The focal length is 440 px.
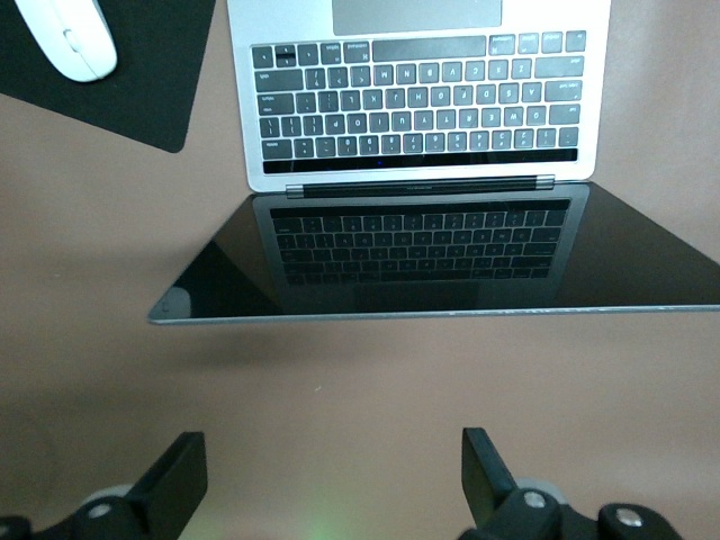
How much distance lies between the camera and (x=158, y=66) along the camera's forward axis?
0.369 metres

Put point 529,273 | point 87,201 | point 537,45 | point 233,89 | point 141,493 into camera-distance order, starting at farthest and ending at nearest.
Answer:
point 87,201 > point 233,89 > point 537,45 > point 529,273 > point 141,493

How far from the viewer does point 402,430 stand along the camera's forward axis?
0.458 m

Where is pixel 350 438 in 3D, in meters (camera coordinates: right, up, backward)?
(-0.014, -0.174, -0.463)

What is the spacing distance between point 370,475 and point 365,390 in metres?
0.105

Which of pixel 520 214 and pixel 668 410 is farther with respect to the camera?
pixel 668 410

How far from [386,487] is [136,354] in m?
0.301

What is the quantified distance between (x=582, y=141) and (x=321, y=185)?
0.227 meters

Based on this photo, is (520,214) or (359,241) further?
(520,214)

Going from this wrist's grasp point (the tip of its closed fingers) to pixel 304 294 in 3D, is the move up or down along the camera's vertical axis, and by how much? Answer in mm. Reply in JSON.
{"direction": "up", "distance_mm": 52}

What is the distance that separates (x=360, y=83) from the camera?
0.361 meters

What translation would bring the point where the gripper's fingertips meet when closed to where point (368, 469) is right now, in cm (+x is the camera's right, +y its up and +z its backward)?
(1.6, -15.0, -30.8)

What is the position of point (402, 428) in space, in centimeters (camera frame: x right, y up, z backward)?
(4.1, -16.1, -45.7)

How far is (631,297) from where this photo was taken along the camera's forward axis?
8.28 inches

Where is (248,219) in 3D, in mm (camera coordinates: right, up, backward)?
(-92, 44, -346)

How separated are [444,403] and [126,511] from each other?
0.379m

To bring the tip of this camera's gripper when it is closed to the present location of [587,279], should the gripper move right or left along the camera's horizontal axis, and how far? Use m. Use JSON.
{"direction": "right", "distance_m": 0.129}

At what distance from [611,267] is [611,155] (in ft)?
0.615

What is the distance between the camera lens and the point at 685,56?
1.160 feet

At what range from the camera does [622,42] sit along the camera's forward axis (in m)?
0.352

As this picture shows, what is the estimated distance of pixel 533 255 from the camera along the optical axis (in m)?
0.259

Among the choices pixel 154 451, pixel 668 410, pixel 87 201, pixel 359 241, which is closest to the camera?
pixel 359 241

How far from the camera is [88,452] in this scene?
1.571ft

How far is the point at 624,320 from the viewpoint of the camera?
16.42 inches

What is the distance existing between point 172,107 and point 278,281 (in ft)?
0.749

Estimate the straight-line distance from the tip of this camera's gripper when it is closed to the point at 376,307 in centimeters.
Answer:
7.2

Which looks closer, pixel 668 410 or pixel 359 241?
pixel 359 241
